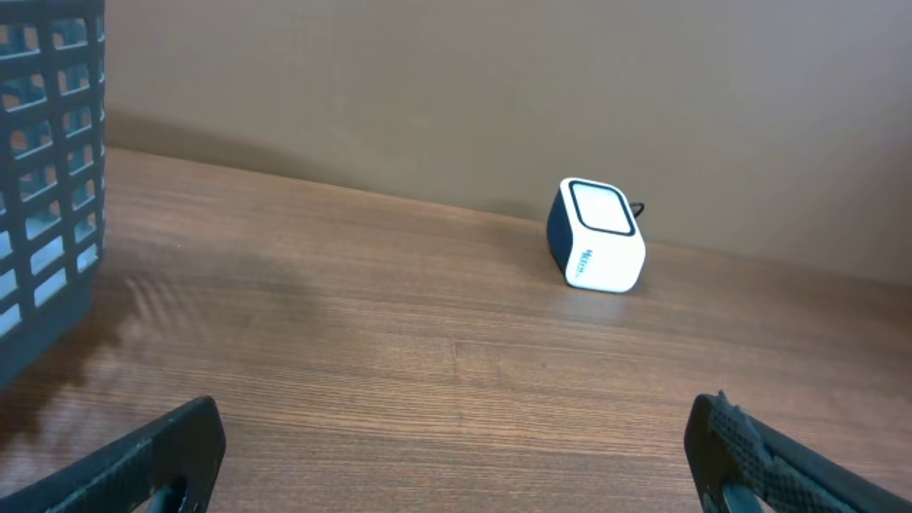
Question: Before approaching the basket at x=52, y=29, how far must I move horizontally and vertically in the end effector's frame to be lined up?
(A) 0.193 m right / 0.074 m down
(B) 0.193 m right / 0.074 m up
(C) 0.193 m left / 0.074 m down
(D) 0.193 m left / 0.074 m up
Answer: (D)

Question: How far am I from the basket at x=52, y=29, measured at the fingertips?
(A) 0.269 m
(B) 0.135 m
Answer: (A)

